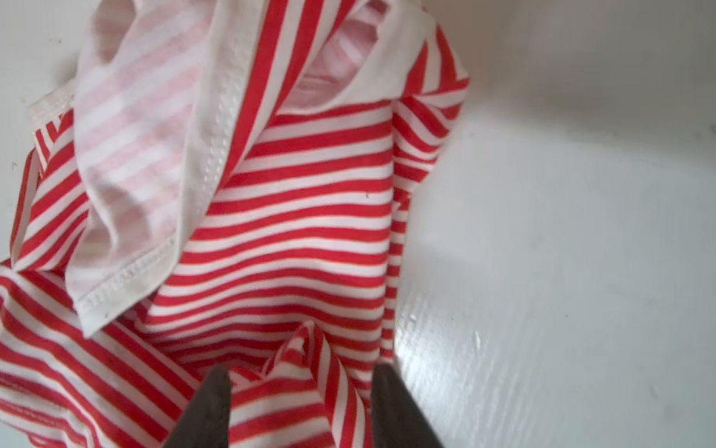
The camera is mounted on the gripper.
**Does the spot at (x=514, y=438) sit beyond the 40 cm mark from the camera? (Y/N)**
N

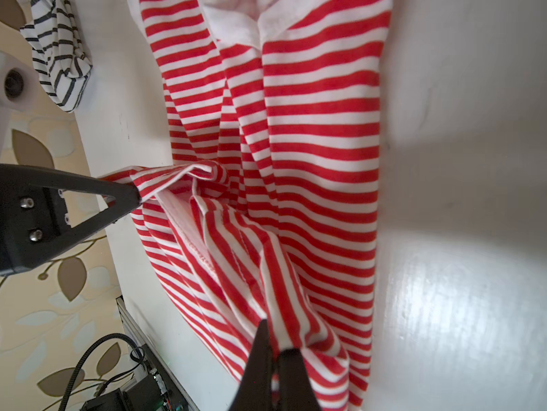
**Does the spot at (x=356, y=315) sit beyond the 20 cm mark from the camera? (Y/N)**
N

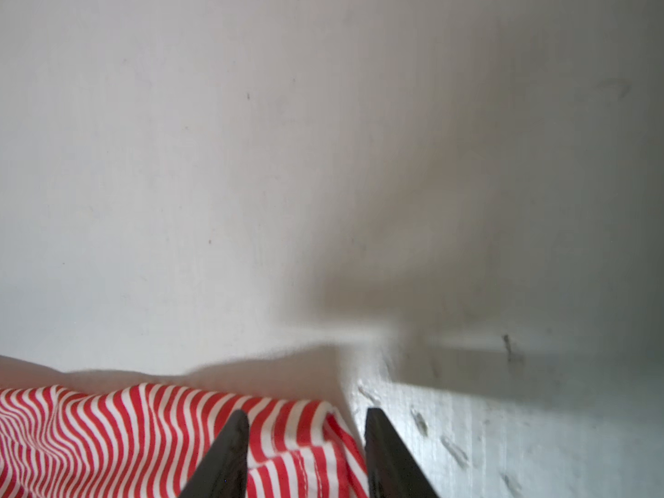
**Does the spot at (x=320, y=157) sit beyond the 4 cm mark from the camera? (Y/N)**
Y

